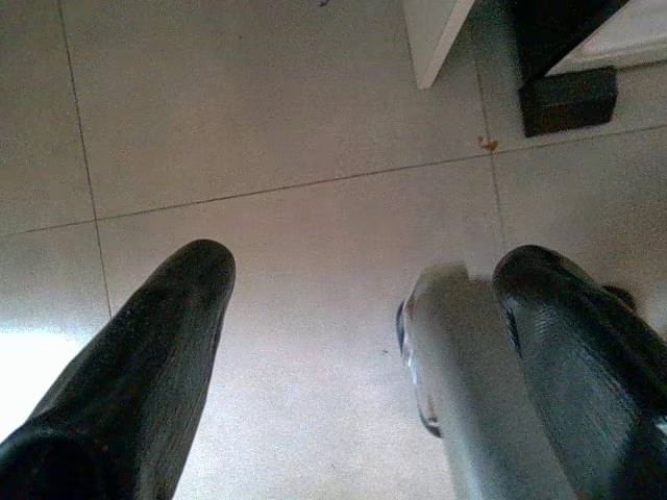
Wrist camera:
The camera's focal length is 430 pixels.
How far is pixel (161, 291) to pixel (572, 313)? Report lengths in centimeters. Round it.
~7cm

the depth at pixel (572, 313)? Report lengths in centimeters. Round it.
~7cm

I want to know how far pixel (161, 291) is from the camera. Report lengths in centimeters. Round it.
~7cm

